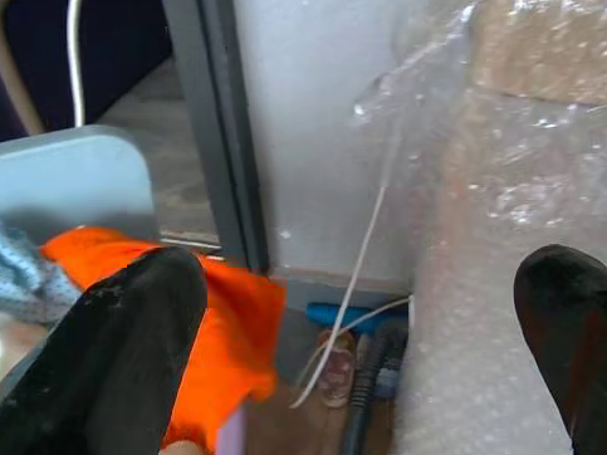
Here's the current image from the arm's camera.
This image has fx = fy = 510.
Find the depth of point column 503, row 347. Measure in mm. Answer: about 239 mm
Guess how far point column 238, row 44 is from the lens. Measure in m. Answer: about 0.785 m
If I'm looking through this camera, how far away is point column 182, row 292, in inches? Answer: about 3.7 in
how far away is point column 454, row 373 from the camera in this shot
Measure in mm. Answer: about 272 mm
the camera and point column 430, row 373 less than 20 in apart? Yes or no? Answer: yes
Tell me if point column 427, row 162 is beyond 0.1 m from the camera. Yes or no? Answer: yes
